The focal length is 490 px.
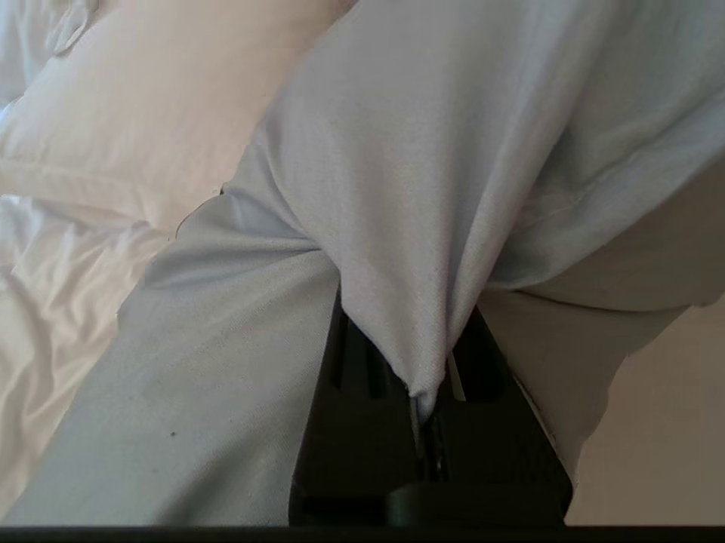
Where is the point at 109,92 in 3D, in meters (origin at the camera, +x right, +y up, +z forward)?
(-0.276, 0.195, 0.532)

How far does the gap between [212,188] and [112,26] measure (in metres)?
0.22

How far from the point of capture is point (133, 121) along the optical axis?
0.53 metres

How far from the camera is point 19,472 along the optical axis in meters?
0.44

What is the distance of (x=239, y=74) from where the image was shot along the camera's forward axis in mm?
534

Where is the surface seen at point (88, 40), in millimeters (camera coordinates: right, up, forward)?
(-307, 259, 546)

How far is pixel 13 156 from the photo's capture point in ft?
1.87

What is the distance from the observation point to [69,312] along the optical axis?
0.55 m

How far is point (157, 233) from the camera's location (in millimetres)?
598

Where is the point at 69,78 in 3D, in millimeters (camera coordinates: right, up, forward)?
(-328, 215, 544)

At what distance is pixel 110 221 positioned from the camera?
617 mm

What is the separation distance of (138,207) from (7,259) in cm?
19.0

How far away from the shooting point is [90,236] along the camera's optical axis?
61.0 centimetres

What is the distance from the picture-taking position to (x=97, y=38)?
21.38 inches

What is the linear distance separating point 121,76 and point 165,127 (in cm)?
7.5

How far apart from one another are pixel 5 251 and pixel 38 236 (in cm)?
4.2
